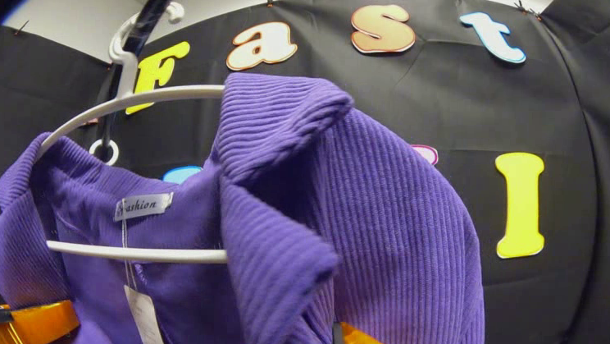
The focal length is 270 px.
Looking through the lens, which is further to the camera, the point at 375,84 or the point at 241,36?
the point at 241,36

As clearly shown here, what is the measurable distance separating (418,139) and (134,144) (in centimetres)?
87.6

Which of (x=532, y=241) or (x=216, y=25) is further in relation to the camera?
(x=216, y=25)

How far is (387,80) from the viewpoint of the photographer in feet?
2.033

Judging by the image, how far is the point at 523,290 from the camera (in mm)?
393

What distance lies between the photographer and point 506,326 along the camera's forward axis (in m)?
0.378

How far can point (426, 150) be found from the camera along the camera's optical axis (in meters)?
0.551

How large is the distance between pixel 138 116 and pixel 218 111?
1.179 ft

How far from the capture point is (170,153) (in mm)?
724

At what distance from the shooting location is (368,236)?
108mm

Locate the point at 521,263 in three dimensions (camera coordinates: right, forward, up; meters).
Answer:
(0.505, 0.416, -0.221)

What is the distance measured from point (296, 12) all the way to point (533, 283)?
3.787 ft

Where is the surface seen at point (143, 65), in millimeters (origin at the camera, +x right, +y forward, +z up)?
(-668, 851, 527)

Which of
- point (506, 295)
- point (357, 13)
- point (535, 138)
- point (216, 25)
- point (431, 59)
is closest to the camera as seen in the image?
point (506, 295)

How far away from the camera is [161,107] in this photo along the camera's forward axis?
2.521 ft

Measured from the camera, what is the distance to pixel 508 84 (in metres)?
0.528

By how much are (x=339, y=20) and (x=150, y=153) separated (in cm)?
76.7

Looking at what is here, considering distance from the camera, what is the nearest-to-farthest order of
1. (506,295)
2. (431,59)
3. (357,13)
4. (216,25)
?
(506,295), (431,59), (357,13), (216,25)

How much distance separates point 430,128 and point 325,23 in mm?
508

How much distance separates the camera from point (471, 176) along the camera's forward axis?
50.7cm

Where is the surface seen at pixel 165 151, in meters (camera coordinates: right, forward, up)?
(-0.433, 0.730, 0.084)

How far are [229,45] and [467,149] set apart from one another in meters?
0.805

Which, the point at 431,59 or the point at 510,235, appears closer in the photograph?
the point at 510,235
